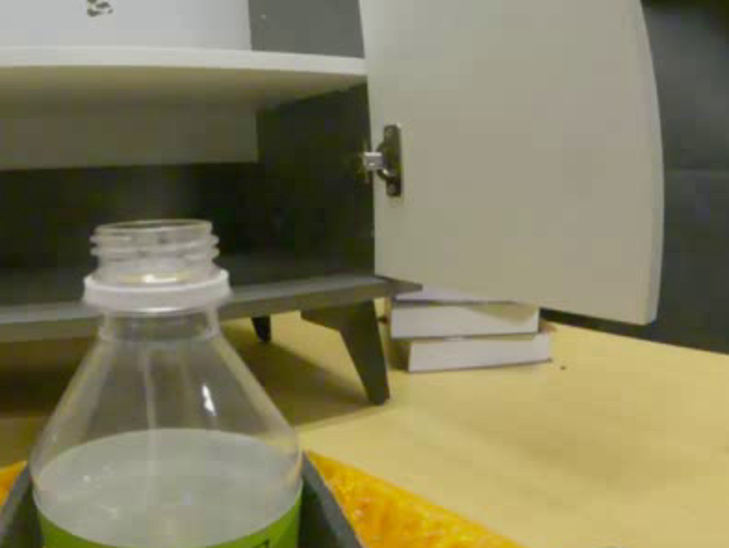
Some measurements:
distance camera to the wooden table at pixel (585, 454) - 44.5 centimetres
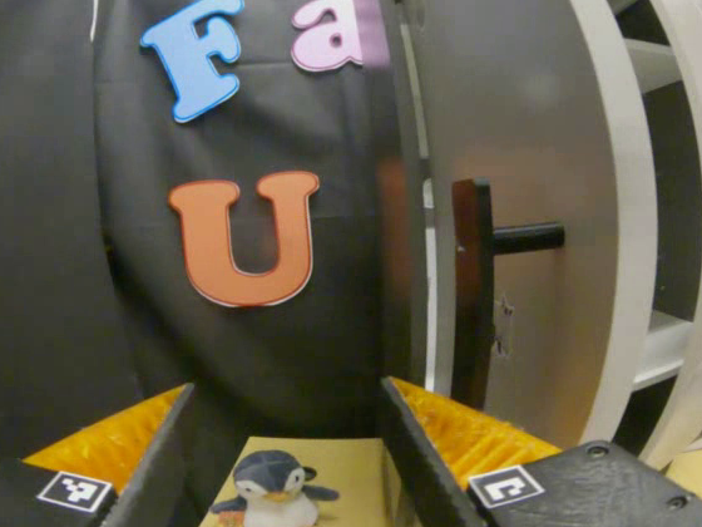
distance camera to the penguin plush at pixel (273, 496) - 48.5 centimetres
